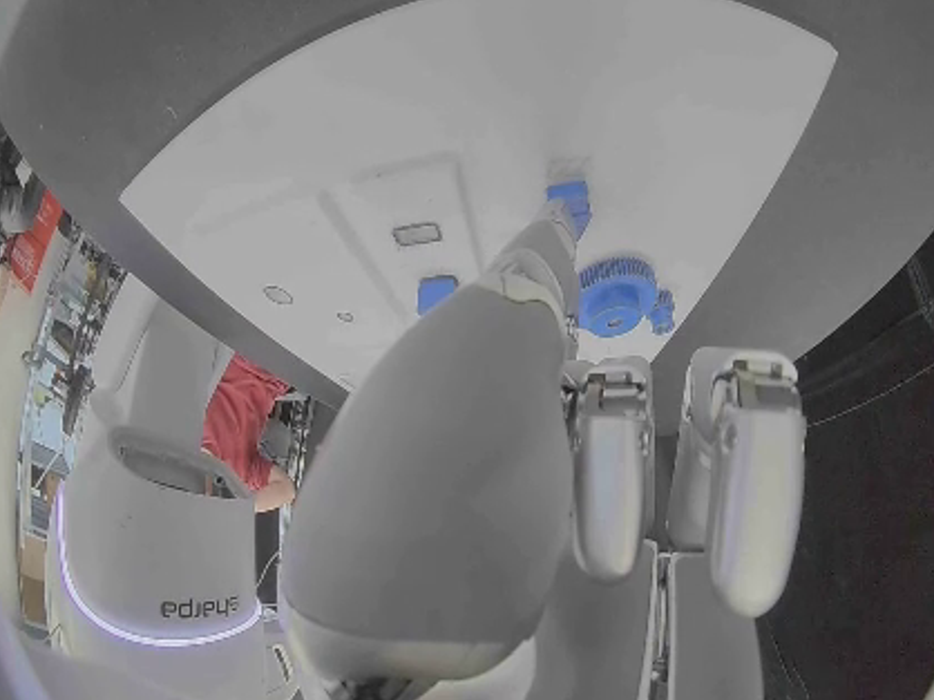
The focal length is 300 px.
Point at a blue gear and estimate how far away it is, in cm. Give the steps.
Location: (617, 294)
Edges: (617, 258), (617, 334)
Apparent size = 334 − 258 = 76 px
True size ≈ 4.6 cm
Distance from the camera = focal length × true size ÷ apparent size = 300 × 4.6 ÷ 76 = 18.2 cm
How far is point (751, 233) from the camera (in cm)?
14.2
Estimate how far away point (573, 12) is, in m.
0.075
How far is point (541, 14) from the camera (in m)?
0.076
